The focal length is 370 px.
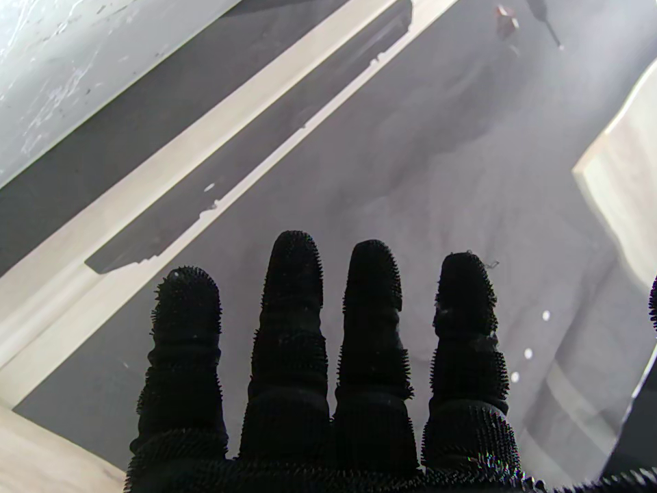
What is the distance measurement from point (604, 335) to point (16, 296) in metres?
1.057

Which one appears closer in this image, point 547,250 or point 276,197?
point 276,197

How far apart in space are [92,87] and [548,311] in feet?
2.705

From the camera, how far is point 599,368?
2.662 ft

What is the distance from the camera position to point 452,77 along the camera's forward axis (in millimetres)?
628

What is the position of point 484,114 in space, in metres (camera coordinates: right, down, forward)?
(0.284, -0.241, 0.659)

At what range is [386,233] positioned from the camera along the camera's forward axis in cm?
58.5

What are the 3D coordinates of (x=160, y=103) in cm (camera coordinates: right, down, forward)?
(-19.1, -16.5, 45.0)

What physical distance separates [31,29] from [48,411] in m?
0.361

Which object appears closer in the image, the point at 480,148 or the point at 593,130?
the point at 480,148

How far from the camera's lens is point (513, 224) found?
69.4 centimetres

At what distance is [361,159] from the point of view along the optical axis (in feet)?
1.853

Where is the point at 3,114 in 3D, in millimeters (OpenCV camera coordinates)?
(-249, -102, 309)

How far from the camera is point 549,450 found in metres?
0.742

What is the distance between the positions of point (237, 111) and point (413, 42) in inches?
12.33

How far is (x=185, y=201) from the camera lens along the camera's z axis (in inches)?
18.35

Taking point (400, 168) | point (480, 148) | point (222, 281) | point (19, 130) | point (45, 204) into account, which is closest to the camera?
point (19, 130)

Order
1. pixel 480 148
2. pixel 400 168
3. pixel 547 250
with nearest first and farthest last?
pixel 400 168
pixel 480 148
pixel 547 250

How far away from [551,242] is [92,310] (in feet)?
2.576

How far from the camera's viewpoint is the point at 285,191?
0.518m

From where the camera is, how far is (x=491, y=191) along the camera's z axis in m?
0.671

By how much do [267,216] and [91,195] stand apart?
0.194 m

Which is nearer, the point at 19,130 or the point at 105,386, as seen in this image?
the point at 19,130
